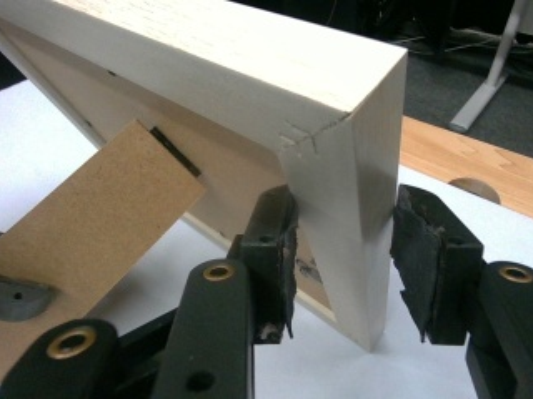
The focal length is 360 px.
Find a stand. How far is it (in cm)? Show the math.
Pixel: (82, 225)
Edges: (22, 219), (97, 304)
Apparent span = √((97 − 22)² + (304 − 219)²) = 113 px
Physical span ≈ 5.4 cm
Depth = focal length × physical span ÷ apparent span = 360 × 5.4 ÷ 113 = 17.2 cm
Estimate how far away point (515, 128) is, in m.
1.35
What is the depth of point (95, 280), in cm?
18.1
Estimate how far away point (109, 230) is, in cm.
18.1
